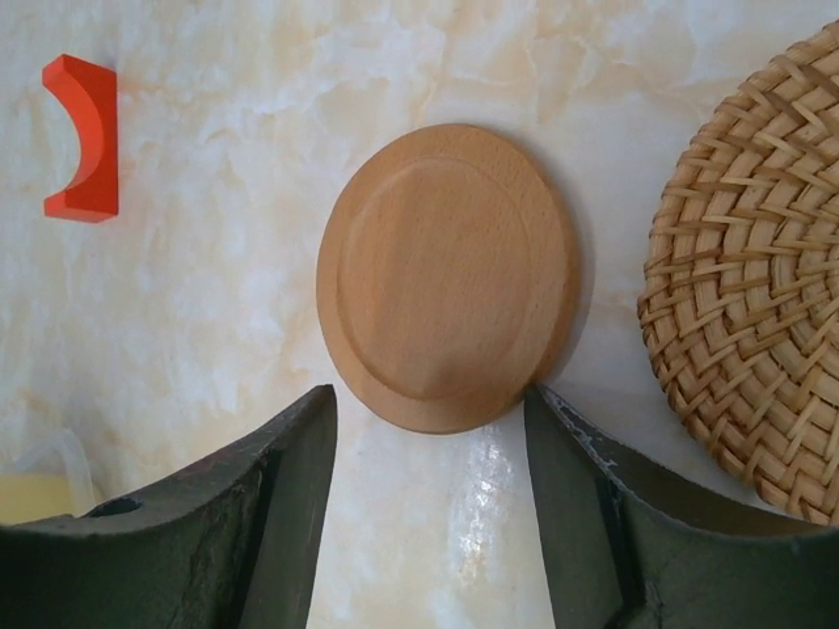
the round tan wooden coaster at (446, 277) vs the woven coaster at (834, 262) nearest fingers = The round tan wooden coaster.
